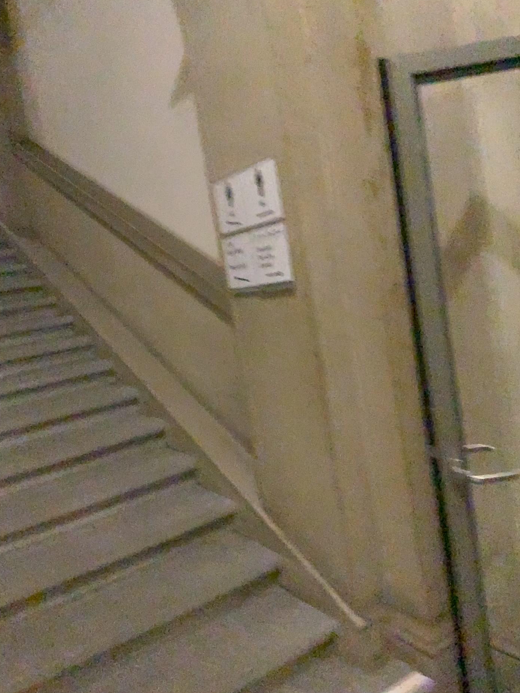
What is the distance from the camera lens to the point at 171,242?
3015 millimetres

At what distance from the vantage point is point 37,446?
9.79 feet

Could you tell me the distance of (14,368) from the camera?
3548mm

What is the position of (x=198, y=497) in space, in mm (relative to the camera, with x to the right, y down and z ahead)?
(-289, 716, 2828)

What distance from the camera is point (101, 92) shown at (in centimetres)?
376

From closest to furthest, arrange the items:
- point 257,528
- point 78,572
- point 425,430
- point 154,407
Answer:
point 425,430 < point 78,572 < point 257,528 < point 154,407

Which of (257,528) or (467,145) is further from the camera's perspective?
(257,528)

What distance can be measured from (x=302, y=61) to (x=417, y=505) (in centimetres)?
152

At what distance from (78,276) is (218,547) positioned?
8.27 feet

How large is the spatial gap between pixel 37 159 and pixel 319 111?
10.8 ft

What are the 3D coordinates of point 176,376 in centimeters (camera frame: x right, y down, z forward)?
(-47, 17, 332)

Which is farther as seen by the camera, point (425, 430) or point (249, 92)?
point (249, 92)

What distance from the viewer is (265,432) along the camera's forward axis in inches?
93.5

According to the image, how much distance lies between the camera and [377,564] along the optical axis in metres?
2.21

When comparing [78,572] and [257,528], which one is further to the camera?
[257,528]

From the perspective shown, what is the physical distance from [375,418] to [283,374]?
0.37 metres

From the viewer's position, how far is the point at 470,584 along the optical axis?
6.83ft

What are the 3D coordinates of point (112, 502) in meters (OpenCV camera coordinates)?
(-0.68, 0.72, 2.76)

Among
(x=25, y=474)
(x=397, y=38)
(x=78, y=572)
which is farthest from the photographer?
(x=25, y=474)

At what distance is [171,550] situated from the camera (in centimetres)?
255

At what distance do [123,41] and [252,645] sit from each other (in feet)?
10.3

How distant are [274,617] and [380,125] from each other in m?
1.78

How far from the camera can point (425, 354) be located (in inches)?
61.4
